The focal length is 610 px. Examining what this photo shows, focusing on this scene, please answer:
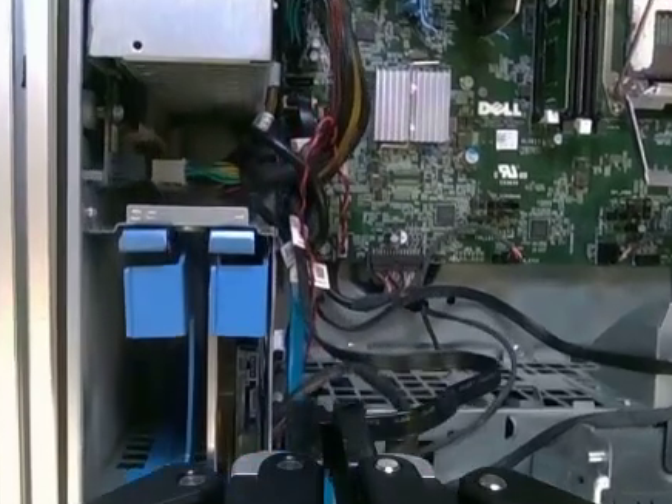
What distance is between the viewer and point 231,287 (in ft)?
0.722

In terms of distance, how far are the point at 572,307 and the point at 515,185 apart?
9.1cm

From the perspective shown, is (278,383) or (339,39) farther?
(339,39)

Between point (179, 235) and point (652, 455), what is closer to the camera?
point (179, 235)

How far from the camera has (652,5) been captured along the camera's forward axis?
37.8 cm

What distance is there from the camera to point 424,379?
35.6 centimetres

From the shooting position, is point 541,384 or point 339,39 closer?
point 339,39

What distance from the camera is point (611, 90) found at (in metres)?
0.382

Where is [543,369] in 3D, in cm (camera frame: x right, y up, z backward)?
(12.1, -6.9, -37.2)

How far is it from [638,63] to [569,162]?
0.234ft

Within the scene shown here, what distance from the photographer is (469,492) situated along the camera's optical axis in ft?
0.328

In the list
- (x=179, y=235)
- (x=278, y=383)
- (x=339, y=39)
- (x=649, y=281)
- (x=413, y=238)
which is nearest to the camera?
(x=179, y=235)

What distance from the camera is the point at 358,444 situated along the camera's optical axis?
123 mm

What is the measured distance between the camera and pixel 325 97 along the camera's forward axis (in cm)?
35.3

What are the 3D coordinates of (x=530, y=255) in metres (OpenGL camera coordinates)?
(0.118, -0.002, -0.386)

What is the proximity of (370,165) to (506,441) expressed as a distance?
16.5 cm

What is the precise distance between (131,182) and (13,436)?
8.48 inches

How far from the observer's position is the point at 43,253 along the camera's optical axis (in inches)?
13.71

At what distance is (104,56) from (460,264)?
25.2 cm

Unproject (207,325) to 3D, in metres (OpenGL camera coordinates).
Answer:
(-0.050, -0.029, -0.233)

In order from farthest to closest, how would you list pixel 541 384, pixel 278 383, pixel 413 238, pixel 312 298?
pixel 413 238
pixel 541 384
pixel 312 298
pixel 278 383

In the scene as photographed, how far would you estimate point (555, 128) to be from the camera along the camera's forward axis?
1.243 feet

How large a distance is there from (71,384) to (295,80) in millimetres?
213
